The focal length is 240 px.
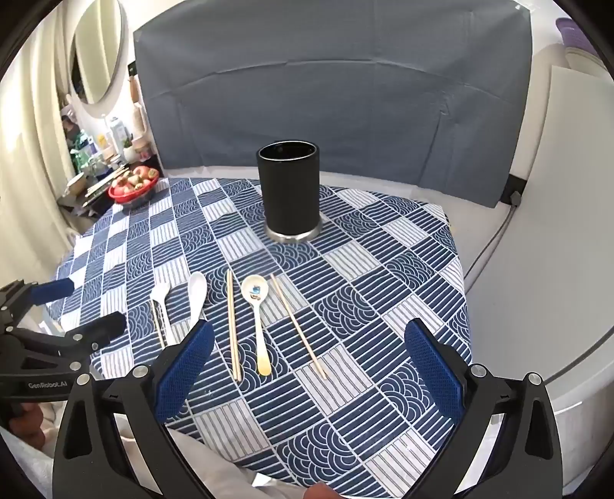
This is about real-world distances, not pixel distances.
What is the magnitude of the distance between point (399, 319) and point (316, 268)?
158 mm

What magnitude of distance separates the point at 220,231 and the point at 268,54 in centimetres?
45.3

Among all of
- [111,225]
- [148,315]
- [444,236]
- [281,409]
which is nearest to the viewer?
[281,409]

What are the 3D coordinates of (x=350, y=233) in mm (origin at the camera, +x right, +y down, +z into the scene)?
(86, -43, 456)

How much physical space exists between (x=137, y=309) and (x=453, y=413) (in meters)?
0.453

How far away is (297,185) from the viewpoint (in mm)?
368

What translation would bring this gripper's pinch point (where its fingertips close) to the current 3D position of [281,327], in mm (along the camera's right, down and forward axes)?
(-35, 64, 191)

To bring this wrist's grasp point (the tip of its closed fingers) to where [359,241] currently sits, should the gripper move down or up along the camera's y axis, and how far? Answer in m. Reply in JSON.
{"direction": "up", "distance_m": 0.064}

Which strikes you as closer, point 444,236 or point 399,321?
point 399,321

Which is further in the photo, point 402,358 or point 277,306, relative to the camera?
point 277,306

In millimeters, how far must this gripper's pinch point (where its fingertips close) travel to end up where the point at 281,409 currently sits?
186

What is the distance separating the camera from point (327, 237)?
1.478 ft

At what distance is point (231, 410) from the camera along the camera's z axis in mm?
235

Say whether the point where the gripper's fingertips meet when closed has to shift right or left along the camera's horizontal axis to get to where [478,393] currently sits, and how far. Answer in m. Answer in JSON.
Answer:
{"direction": "right", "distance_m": 0.055}

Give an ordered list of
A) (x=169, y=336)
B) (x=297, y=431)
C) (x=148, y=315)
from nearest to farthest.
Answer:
(x=297, y=431), (x=169, y=336), (x=148, y=315)

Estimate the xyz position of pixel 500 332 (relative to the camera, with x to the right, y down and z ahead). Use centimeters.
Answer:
(60.6, 23.9, 52.0)

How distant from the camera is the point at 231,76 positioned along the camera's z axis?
1.559 ft

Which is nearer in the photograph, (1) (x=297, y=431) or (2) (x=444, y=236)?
(1) (x=297, y=431)

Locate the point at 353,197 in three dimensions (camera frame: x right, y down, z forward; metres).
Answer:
(0.113, -0.140, 0.549)

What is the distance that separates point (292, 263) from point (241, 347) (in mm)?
170

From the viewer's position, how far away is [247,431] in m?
0.216

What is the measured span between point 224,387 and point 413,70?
2.211 feet

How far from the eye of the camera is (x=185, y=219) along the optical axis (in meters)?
0.516

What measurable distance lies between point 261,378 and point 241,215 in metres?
0.359

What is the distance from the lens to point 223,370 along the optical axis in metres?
0.273

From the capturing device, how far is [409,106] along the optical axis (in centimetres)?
42.4

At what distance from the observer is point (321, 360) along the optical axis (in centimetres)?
28.4
